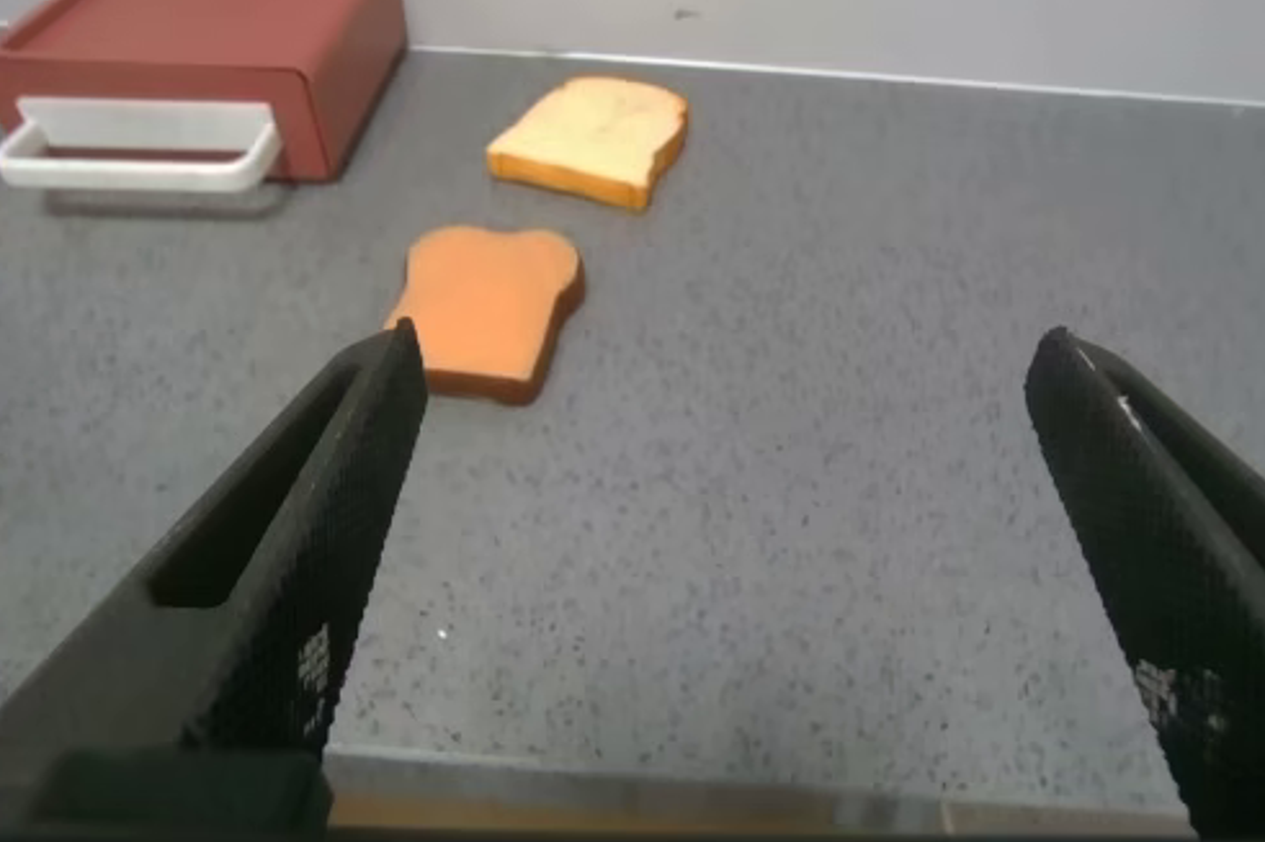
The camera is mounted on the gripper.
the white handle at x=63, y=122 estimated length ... 15 cm.
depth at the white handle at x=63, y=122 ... 50 cm.
